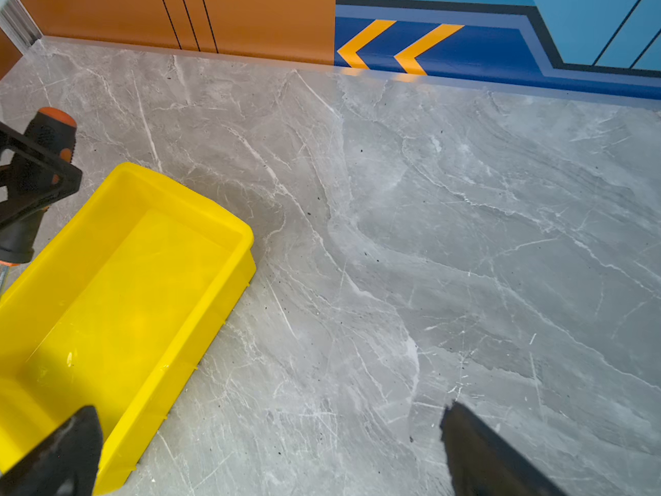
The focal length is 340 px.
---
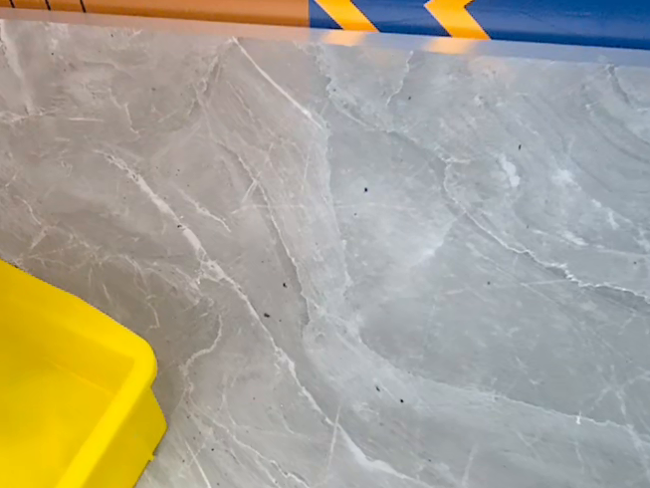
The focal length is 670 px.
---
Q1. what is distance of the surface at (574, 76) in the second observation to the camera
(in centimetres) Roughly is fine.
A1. 50 cm

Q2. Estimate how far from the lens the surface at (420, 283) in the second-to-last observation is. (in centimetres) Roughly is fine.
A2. 37 cm

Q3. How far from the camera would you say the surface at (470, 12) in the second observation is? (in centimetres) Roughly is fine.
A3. 54 cm

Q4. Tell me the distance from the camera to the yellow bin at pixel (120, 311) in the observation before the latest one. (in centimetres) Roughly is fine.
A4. 34 cm

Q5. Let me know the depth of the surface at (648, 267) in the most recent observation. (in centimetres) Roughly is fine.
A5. 41 cm

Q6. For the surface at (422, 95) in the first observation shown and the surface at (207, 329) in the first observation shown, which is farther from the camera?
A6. the surface at (422, 95) in the first observation shown

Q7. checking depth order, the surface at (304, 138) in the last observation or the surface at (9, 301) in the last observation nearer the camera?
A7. the surface at (9, 301) in the last observation

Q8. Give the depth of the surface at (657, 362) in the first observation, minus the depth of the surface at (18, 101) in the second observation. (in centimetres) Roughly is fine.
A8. -16 cm

